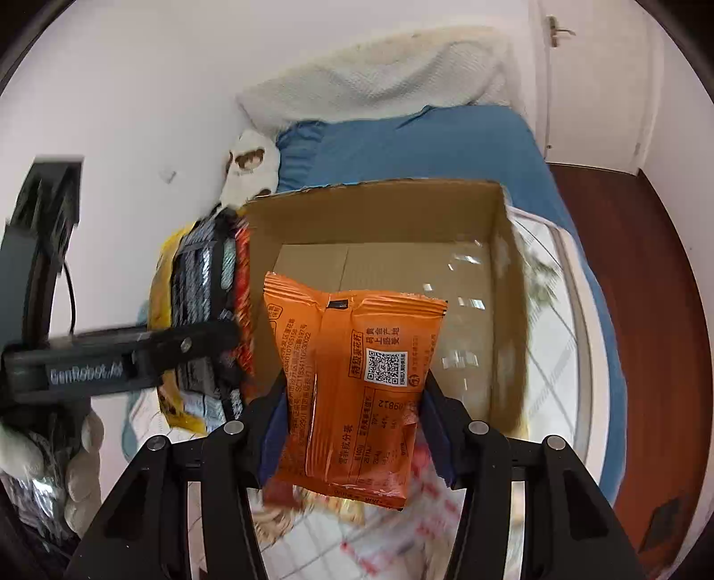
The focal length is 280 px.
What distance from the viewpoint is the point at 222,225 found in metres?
0.159

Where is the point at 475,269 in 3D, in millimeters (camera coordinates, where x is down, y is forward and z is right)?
(-41, 320, 149)

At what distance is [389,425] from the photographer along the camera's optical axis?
0.338 ft

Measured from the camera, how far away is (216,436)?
0.072 metres

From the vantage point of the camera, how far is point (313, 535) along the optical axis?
0.248 meters

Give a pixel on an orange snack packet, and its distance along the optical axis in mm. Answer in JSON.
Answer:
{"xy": [357, 379], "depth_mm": 105}

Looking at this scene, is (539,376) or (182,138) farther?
(182,138)

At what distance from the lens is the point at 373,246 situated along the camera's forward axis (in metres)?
0.384

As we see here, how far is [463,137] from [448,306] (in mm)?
983

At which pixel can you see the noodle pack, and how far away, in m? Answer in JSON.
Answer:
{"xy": [197, 312], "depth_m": 0.155}

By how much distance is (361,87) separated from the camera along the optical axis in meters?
1.100

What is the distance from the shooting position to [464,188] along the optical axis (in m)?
0.273

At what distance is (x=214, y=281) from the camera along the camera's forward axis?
155 mm

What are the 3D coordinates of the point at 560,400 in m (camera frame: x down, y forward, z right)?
(0.101, 0.213, 0.211)

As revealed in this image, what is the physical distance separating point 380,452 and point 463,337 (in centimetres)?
22.0

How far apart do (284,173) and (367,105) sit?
0.578 metres

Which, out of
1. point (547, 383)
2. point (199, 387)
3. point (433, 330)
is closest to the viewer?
point (433, 330)

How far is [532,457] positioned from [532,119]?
1756mm

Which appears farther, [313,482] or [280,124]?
[280,124]

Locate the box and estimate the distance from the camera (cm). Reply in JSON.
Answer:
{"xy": [379, 210], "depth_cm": 33.3}
